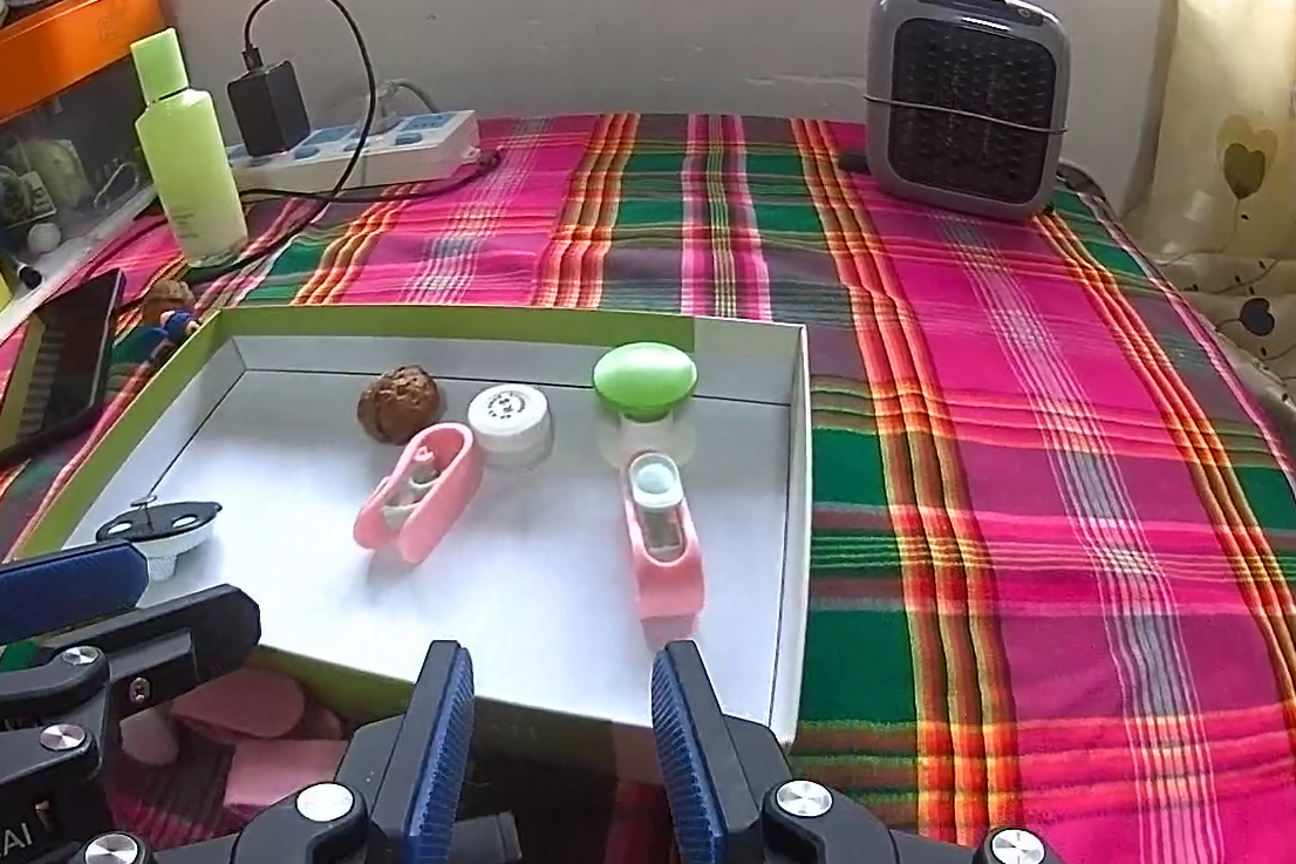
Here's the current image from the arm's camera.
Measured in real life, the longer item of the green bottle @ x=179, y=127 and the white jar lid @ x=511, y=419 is the green bottle.
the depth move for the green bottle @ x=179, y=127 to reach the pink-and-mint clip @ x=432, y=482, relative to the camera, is closer
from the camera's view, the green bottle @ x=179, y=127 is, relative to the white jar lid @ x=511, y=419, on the left.
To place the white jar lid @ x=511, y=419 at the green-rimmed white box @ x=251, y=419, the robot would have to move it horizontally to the left in the image.
